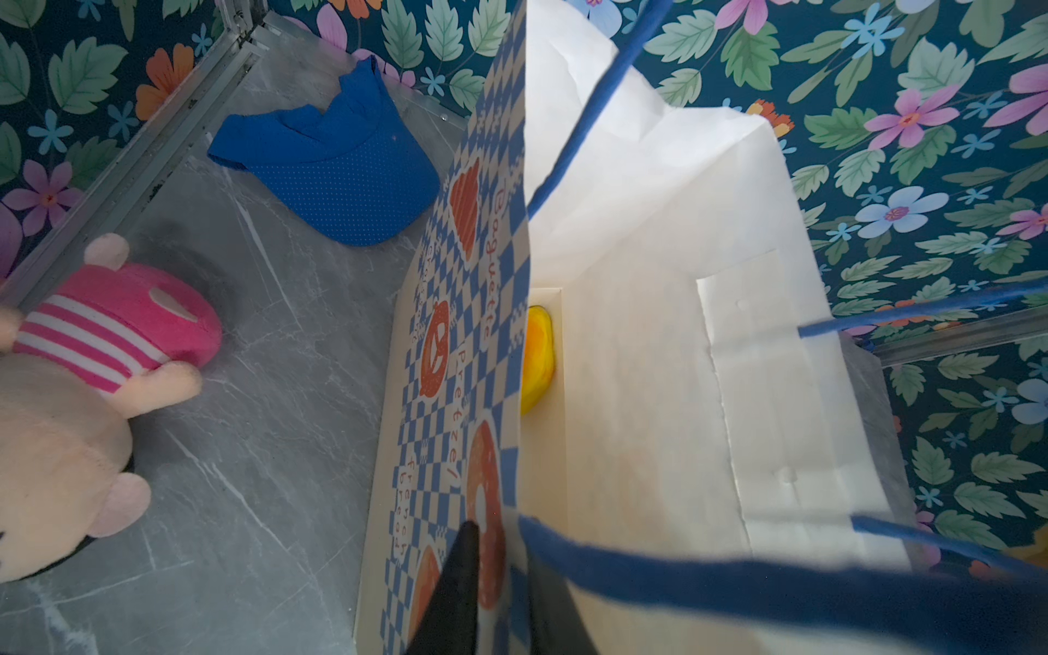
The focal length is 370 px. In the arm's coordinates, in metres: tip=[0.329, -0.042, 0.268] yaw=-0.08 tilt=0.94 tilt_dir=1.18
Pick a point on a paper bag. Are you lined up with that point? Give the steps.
Paper bag: pixel (653, 340)
Going straight down, the gripper lands at: (385, 514)
Offset right in the picture ≈ 0.122 m
Offset up in the picture ≈ 0.092 m
Picture right, in the arm's axes = (cos(yaw), sin(yaw)) = (cos(-0.08), sin(-0.08)) = (0.997, -0.080)
Picture up, in the arm's axes = (-sin(yaw), cos(yaw)) = (0.080, 0.997)
Move = offset right * picture right + offset up * picture up = 0.122 * (0.997, -0.080) + 0.092 * (0.080, 0.997) = (0.129, 0.082) m
Target = tip + move = (0.329, -0.042) + (0.129, 0.082) = (0.458, 0.040) m
Length of the move = sqrt(0.129^2 + 0.082^2) = 0.153 m
Lined up (within 0.02 m)? 0.153 >= 0.02, so no
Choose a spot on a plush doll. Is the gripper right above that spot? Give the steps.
Plush doll: pixel (85, 369)
Going straight down, the gripper lands at: (385, 514)
Offset right in the picture ≈ -0.188 m
Offset up in the picture ≈ 0.077 m
Picture right, in the arm's axes = (cos(yaw), sin(yaw)) = (cos(-0.08), sin(-0.08)) = (0.997, -0.080)
Picture up, in the arm's axes = (-sin(yaw), cos(yaw)) = (0.080, 0.997)
Move = offset right * picture right + offset up * picture up = -0.188 * (0.997, -0.080) + 0.077 * (0.080, 0.997) = (-0.181, 0.092) m
Target = tip + move = (0.329, -0.042) + (-0.181, 0.092) = (0.148, 0.050) m
Length of the move = sqrt((-0.181)^2 + 0.092^2) = 0.203 m
Lined up (within 0.02 m)? 0.203 >= 0.02, so no
